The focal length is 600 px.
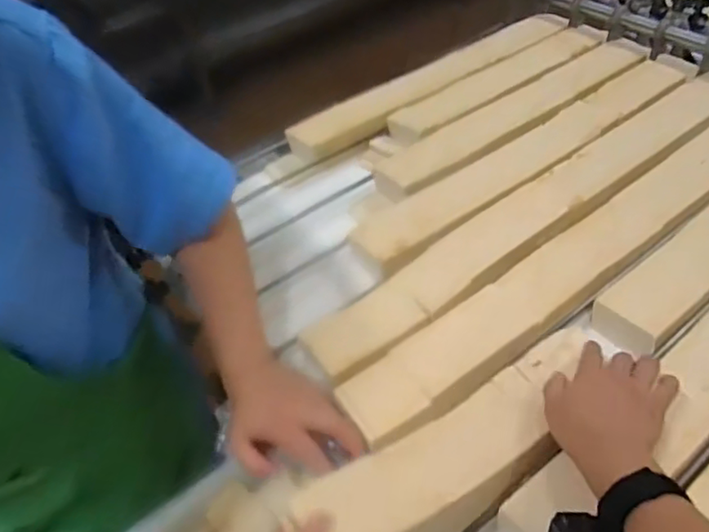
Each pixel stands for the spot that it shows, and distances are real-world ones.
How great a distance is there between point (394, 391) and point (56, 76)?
0.413 metres

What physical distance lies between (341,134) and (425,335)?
453 mm

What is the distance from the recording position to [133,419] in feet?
2.546

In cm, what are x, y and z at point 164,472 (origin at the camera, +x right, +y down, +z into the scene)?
(-24.0, 26.3, 81.3)

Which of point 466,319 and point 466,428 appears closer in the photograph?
point 466,428

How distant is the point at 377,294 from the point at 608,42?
2.248ft

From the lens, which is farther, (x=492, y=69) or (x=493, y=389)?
(x=492, y=69)

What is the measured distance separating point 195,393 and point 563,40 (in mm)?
845

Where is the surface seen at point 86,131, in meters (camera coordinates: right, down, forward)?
(-0.233, -0.118, 0.545)

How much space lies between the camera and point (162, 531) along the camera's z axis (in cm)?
81.0

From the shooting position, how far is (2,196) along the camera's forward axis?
52.2cm

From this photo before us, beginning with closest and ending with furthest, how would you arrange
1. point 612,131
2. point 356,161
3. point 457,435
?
point 457,435, point 612,131, point 356,161

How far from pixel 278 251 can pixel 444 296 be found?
10.43 inches

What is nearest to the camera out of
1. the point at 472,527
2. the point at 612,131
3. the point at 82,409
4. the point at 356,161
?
the point at 472,527

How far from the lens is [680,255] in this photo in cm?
67.3

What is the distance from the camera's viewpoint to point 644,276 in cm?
66.7

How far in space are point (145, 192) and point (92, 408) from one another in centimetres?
28.8

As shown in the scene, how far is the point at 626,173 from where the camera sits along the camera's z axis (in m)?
0.771

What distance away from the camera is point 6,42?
18.99 inches

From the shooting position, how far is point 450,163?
85.7cm

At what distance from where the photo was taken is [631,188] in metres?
0.754

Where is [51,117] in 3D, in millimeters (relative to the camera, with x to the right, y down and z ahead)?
(-254, -126, 526)

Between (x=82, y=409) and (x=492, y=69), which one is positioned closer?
(x=82, y=409)
